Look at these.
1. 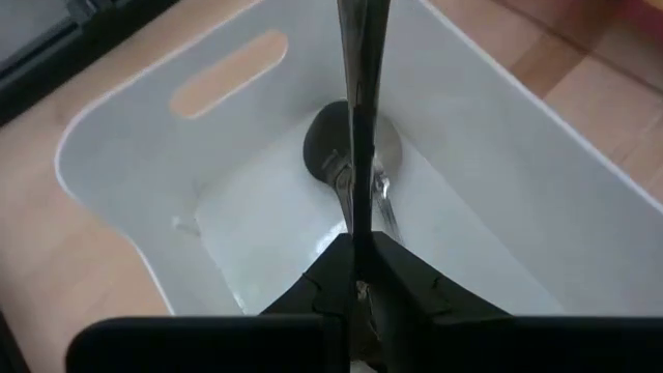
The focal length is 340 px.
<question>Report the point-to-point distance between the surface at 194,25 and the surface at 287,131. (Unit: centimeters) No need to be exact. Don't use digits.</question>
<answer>twelve centimetres</answer>
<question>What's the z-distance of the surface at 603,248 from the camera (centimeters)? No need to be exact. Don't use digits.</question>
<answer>twelve centimetres</answer>
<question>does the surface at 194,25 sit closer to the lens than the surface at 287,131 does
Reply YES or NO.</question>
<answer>NO</answer>
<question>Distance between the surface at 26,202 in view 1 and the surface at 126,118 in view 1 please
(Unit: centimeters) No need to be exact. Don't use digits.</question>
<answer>fourteen centimetres</answer>
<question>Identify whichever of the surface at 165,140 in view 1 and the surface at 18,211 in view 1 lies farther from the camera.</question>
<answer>the surface at 18,211 in view 1</answer>
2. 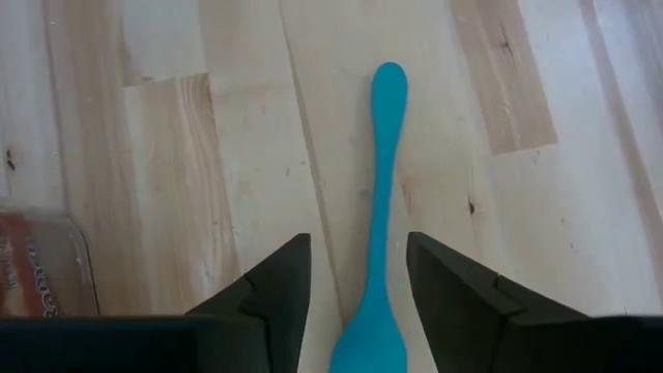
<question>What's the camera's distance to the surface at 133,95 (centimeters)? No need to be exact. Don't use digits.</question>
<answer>seventeen centimetres</answer>
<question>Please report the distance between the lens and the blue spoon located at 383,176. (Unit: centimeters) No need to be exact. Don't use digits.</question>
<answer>seventeen centimetres</answer>
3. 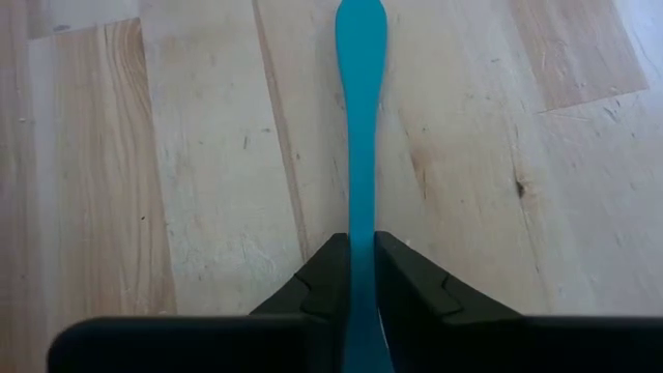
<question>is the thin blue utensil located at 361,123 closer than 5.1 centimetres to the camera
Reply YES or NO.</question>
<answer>NO</answer>
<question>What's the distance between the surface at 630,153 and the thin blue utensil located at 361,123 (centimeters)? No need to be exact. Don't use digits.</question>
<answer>nine centimetres</answer>
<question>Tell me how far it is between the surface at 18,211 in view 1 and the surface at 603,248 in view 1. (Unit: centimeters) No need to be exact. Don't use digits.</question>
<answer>thirty centimetres</answer>
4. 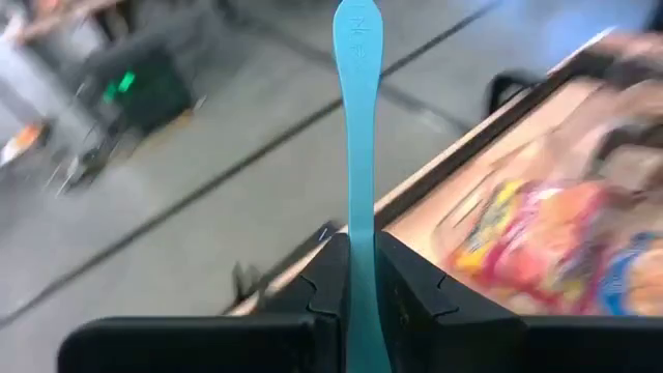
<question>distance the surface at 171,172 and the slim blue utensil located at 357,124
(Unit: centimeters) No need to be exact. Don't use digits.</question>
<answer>two hundred forty-five centimetres</answer>
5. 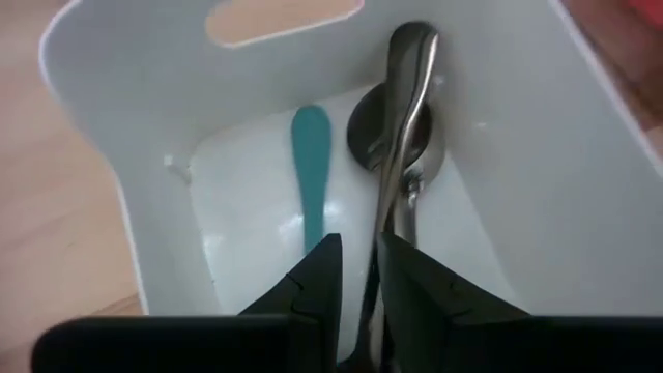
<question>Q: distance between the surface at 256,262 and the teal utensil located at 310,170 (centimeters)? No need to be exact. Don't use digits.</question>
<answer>five centimetres</answer>
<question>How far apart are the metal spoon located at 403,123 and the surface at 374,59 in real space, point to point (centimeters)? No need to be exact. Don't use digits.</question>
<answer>four centimetres</answer>
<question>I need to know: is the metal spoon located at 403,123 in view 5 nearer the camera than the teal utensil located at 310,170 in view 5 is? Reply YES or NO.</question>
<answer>YES</answer>
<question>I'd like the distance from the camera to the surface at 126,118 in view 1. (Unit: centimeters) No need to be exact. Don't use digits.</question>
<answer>twelve centimetres</answer>
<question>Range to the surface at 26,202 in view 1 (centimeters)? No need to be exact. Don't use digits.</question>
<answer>twenty centimetres</answer>
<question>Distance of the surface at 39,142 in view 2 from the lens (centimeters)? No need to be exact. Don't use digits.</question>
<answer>seventeen centimetres</answer>
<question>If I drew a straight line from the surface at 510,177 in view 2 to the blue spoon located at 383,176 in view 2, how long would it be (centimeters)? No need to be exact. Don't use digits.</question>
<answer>seven centimetres</answer>
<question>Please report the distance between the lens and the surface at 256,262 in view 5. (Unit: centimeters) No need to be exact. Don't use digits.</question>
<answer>fifteen centimetres</answer>
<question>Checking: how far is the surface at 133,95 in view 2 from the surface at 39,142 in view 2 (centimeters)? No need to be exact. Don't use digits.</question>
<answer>five centimetres</answer>
